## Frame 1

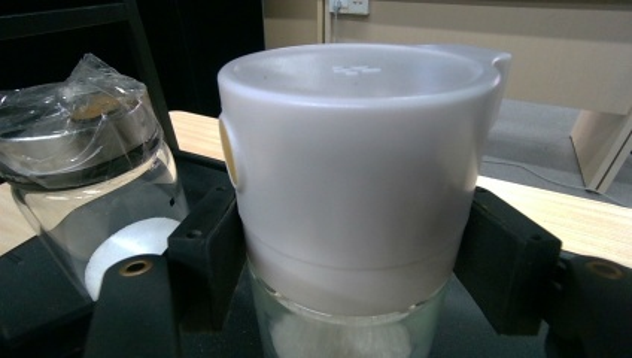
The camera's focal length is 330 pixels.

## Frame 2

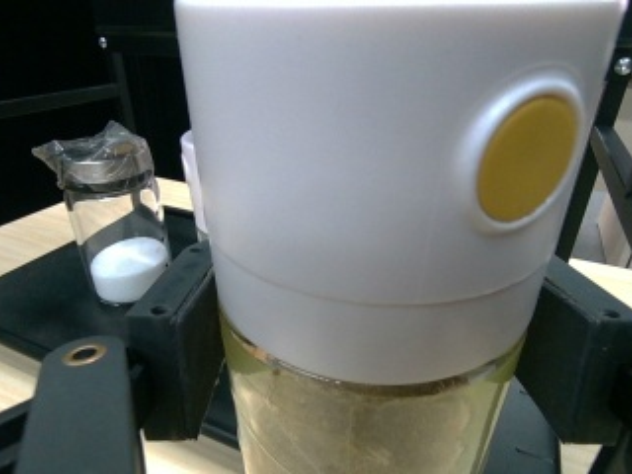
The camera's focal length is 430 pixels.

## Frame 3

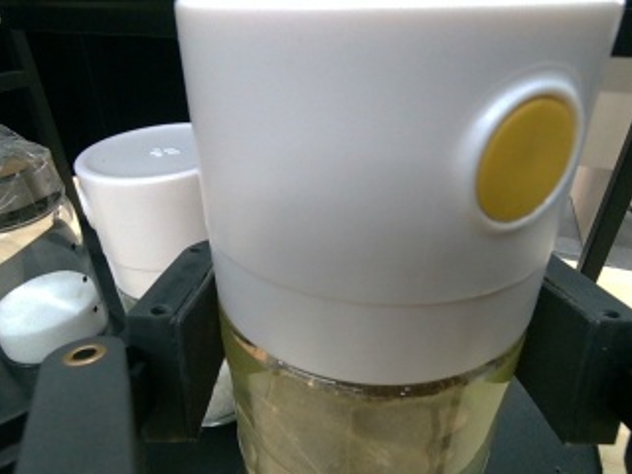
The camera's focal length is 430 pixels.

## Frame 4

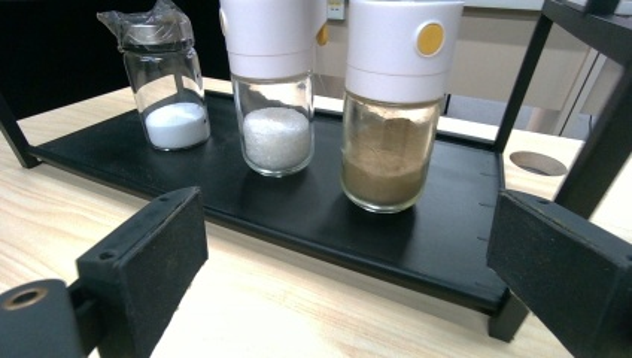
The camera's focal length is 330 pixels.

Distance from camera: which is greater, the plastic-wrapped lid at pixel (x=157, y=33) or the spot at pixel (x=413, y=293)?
plastic-wrapped lid at pixel (x=157, y=33)
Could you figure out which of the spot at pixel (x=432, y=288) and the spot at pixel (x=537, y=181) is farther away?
spot at pixel (x=537, y=181)
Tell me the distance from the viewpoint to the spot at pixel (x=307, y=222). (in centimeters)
21.8
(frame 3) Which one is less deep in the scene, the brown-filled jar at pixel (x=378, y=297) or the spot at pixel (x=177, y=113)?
brown-filled jar at pixel (x=378, y=297)
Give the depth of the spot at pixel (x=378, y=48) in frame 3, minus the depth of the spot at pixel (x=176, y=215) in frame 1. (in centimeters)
-11.1
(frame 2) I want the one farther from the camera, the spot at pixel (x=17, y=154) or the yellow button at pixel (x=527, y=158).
spot at pixel (x=17, y=154)
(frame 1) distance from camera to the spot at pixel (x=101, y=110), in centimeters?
11.1
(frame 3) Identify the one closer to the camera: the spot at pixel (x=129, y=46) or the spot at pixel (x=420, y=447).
spot at pixel (x=420, y=447)
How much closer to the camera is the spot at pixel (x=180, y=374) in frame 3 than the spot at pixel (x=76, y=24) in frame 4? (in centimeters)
72.6
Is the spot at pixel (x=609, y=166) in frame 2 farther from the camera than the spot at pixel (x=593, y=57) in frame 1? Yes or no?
No
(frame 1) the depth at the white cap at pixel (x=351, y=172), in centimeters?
4.5
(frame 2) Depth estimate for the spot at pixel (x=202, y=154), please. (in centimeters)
5.2
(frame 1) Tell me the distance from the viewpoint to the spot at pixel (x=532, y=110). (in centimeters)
201.1
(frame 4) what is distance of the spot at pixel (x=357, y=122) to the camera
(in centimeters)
19.4
